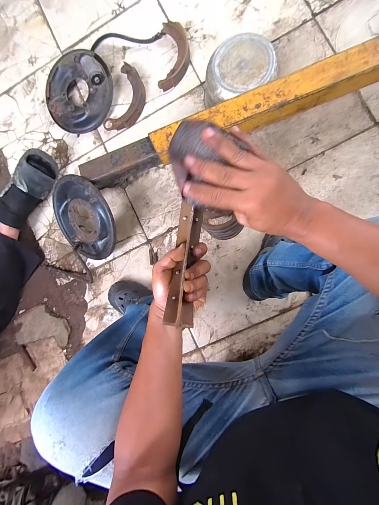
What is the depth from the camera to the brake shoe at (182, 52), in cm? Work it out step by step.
Opposite edges: (172, 21), (166, 91)
True span across the line of sight: about 24.1 cm
Span in pixels = sqrt((172 - 166)^2 + (91 - 21)^2) = 70 px
Focal length: about 220 px
Distance = focal length * true span / span in pixels = 220 * 24.1 / 70 = 75.7 cm
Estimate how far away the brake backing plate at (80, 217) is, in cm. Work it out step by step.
Opposite edges: (62, 176), (104, 259)
True span across the line of sight: about 30.3 cm
Span in pixels = sqrt((104 - 62)^2 + (259 - 176)^2) = 93 px
Distance = focal length * true span / span in pixels = 220 * 30.3 / 93 = 71.7 cm
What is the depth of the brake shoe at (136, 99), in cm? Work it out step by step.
Opposite edges: (130, 64), (109, 131)
True span across the line of sight: about 24.8 cm
Span in pixels = sqrt((130 - 109)^2 + (131 - 64)^2) = 70 px
Distance = focal length * true span / span in pixels = 220 * 24.8 / 70 = 77.9 cm
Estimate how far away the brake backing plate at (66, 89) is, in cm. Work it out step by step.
Opposite edges: (79, 49), (79, 134)
True span across the line of sight: about 31.0 cm
Span in pixels = 134 - 49 = 85 px
Distance = focal length * true span / span in pixels = 220 * 31.0 / 85 = 80.2 cm
